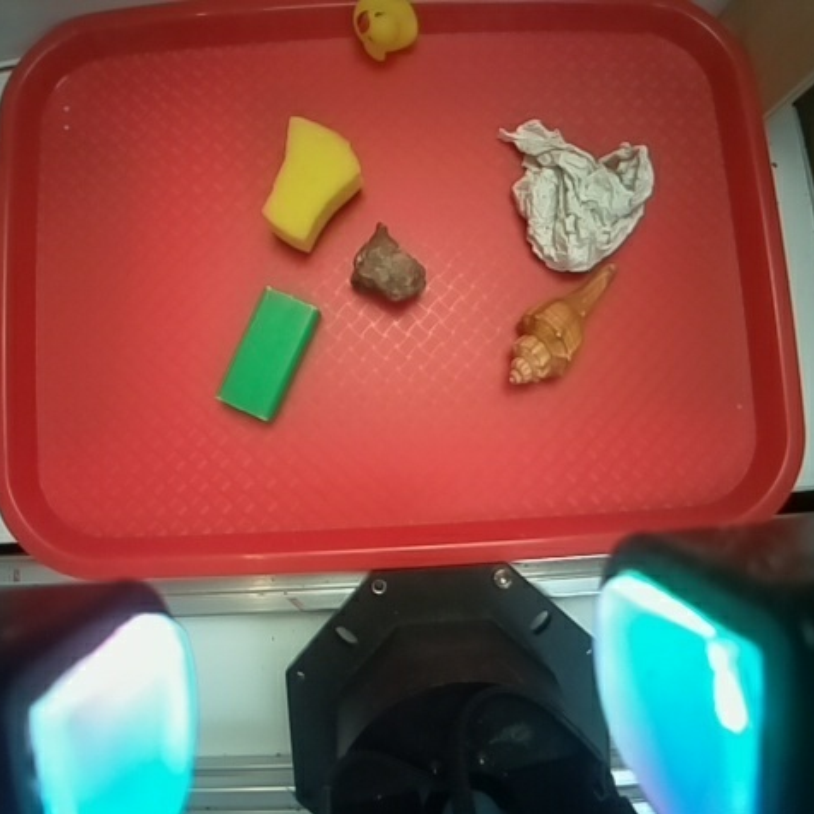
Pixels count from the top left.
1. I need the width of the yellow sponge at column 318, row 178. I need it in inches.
Roughly 1.4 inches.
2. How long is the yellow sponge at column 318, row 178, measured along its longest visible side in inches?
2.3 inches.
